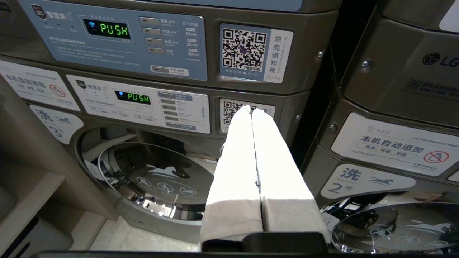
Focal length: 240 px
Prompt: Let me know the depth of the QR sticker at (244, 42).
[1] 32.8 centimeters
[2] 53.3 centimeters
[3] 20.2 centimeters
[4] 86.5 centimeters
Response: [1]

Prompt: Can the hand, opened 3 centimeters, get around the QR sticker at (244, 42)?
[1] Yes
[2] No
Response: [2]

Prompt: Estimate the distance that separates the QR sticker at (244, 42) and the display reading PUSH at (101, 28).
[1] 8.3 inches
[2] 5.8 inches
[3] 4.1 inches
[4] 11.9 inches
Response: [1]

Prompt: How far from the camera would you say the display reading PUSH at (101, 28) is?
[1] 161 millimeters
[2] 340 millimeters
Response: [2]

